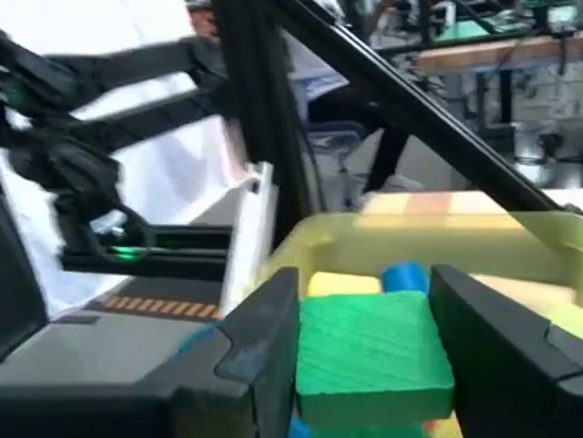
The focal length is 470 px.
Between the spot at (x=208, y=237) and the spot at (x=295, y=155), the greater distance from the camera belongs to the spot at (x=208, y=237).
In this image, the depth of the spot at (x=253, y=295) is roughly 3.5 inches.
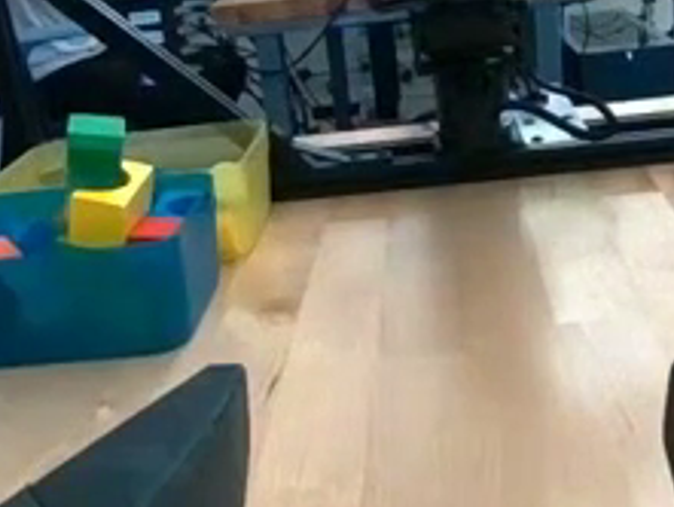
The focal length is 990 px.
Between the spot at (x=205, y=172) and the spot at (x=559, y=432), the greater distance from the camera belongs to the spot at (x=205, y=172).
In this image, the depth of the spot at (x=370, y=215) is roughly 25.7 inches.
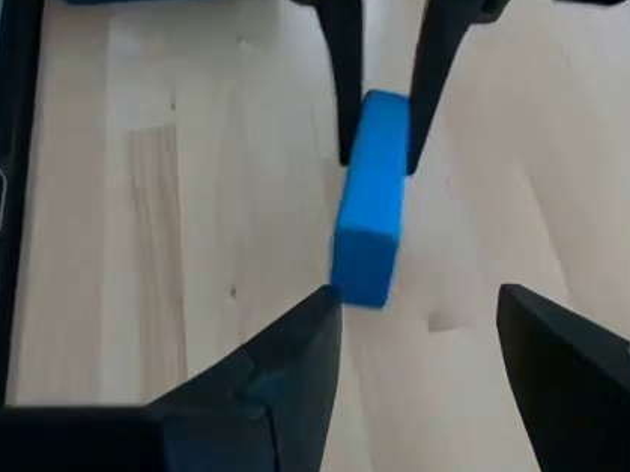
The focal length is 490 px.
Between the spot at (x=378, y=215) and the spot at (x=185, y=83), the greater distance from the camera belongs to the spot at (x=185, y=83).
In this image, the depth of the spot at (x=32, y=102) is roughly 14.4 inches.
